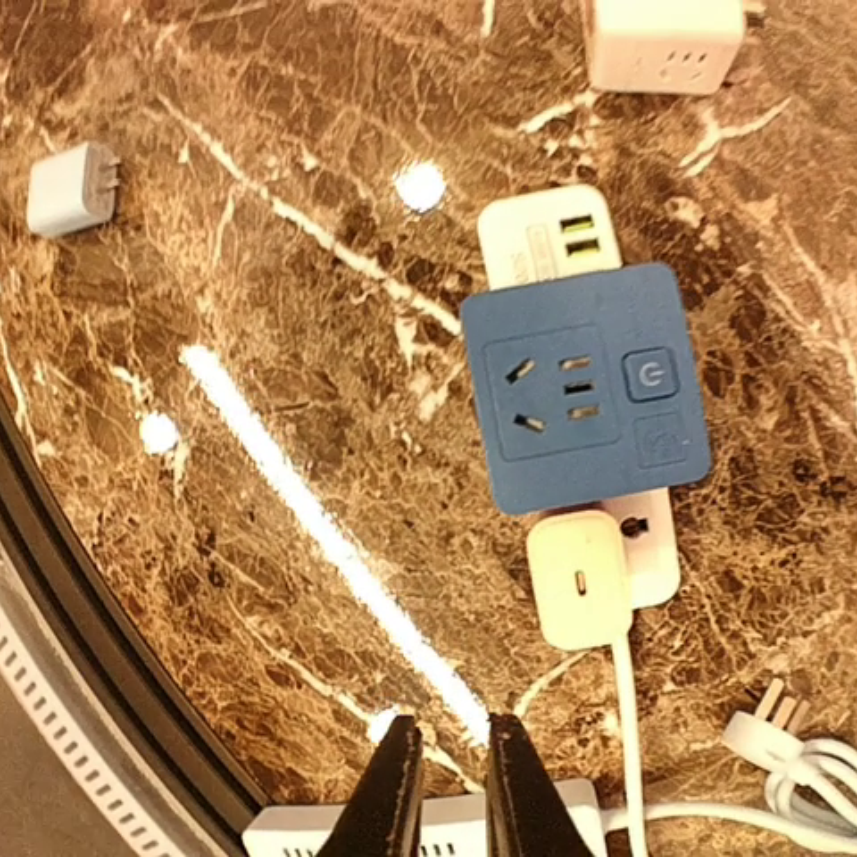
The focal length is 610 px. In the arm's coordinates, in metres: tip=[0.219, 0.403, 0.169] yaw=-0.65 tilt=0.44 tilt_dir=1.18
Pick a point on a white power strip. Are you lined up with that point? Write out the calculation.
White power strip: pixel (454, 822)
Where the gripper would land: (504, 548)
Error right in the image ≈ 0.004 m
Error up in the image ≈ 0.005 m (measured parallel to the ground, though from here the point appears below the landing spot)
Image right, in the arm's axes = (cos(yaw), sin(yaw)) = (cos(-0.65), sin(-0.65)) = (0.796, -0.605)
Image up, in the arm's axes = (-sin(yaw), cos(yaw)) = (0.605, 0.796)
Move = error right × image right + error up × image up = 0.004 × (0.796, -0.605) + 0.005 × (0.605, 0.796) = (0.006, 0.002) m
New position = tip + move = (0.219, 0.403) + (0.006, 0.002) = (0.225, 0.405) m
Length of the move = √(0.006² + 0.002²) = 0.006 m
Lined up (within 0.02 m)? 0.006 < 0.02, so yes
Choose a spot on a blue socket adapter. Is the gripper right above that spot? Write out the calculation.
Blue socket adapter: pixel (584, 374)
Where the gripper would land: (504, 548)
Error right in the image ≈ 0.025 m
Error up in the image ≈ 0.066 m
Image right, in the arm's axes = (cos(yaw), sin(yaw)) = (cos(-0.65), sin(-0.65)) = (0.796, -0.605)
Image up, in the arm's axes = (-sin(yaw), cos(yaw)) = (0.605, 0.796)
Move = error right × image right + error up × image up = 0.025 × (0.796, -0.605) + 0.066 × (0.605, 0.796) = (0.060, 0.037) m
New position = tip + move = (0.219, 0.403) + (0.060, 0.037) = (0.279, 0.440) m
Length of the move = √(0.060² + 0.037²) = 0.070 m
Lined up (within 0.02 m)? 0.070 ≥ 0.02, so no
